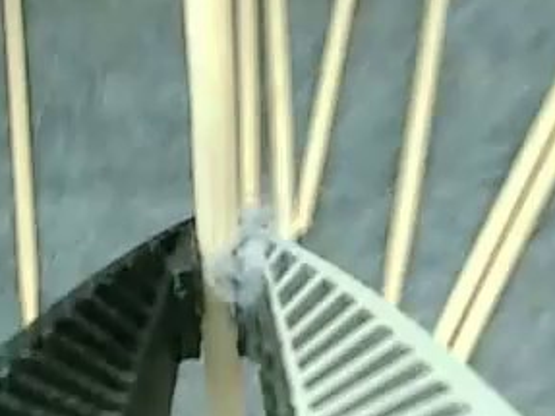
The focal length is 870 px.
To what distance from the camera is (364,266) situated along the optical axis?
10.46 inches

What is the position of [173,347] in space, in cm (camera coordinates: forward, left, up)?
(12.0, 1.4, -1.9)

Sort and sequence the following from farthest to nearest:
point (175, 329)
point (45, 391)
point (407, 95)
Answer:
point (407, 95)
point (175, 329)
point (45, 391)

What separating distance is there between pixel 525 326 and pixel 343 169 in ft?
0.227

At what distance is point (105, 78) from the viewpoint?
0.890 feet

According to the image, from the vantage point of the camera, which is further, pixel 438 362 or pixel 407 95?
pixel 407 95

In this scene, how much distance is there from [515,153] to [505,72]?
0.024m

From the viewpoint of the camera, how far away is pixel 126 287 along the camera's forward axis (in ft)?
0.389

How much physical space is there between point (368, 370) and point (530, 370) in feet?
0.569

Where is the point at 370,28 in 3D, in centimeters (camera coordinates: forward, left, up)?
(25.4, -2.7, 5.3)

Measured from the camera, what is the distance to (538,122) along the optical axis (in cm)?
25.0

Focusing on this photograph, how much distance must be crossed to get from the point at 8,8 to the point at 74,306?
7.39 inches

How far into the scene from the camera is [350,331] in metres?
0.110

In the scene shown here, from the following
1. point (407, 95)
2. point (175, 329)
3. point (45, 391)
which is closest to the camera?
point (45, 391)

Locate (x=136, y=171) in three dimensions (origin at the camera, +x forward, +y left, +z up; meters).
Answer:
(0.274, 0.044, 0.012)

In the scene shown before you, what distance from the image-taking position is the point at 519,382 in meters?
0.263

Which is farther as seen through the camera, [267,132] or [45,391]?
[267,132]

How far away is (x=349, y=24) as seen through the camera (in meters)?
0.254

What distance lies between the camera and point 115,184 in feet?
0.906

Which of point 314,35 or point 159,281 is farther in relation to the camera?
point 314,35

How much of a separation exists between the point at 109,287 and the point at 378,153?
15.4 centimetres

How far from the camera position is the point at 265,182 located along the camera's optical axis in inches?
10.54

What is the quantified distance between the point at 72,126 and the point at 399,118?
103 millimetres
